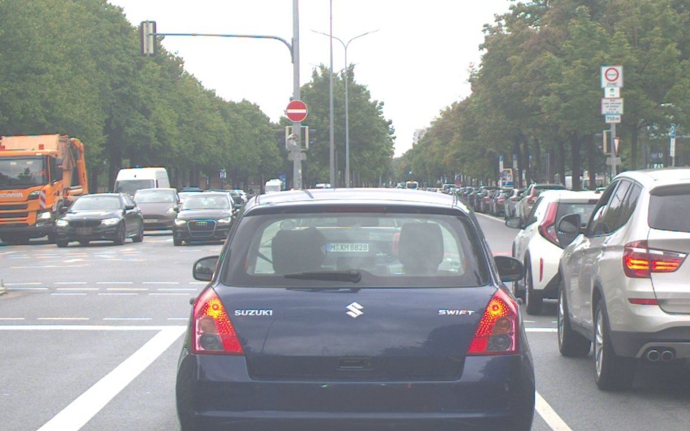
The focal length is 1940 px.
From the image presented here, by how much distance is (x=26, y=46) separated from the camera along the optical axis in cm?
7333

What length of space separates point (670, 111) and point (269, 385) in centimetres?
5775

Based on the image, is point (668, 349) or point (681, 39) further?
point (681, 39)

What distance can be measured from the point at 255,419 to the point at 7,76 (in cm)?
6519

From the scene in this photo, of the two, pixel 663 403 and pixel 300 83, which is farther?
pixel 300 83

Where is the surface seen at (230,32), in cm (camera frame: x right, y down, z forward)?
(-316, -502, 5354)

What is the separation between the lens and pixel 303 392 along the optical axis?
856 centimetres

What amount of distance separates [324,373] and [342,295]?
1.14ft

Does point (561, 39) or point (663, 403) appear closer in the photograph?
point (663, 403)

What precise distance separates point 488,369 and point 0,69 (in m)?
60.9

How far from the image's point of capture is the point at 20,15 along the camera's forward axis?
7294 cm

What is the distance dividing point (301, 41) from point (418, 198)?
43974mm

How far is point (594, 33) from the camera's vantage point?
67521mm

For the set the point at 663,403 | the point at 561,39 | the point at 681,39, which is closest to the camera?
the point at 663,403

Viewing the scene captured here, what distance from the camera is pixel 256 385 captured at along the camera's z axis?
8617mm

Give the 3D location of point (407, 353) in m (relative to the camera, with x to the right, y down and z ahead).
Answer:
(0.28, 0.60, 8.52)

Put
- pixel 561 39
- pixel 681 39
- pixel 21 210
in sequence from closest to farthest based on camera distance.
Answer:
pixel 21 210 < pixel 681 39 < pixel 561 39

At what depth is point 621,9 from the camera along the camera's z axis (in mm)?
74449

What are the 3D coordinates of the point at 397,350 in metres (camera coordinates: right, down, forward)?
(0.23, 0.59, 8.52)

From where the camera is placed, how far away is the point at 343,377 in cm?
852

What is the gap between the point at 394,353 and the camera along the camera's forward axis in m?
8.51

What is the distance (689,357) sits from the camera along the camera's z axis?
44.6ft

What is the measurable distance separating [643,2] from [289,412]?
6016 cm
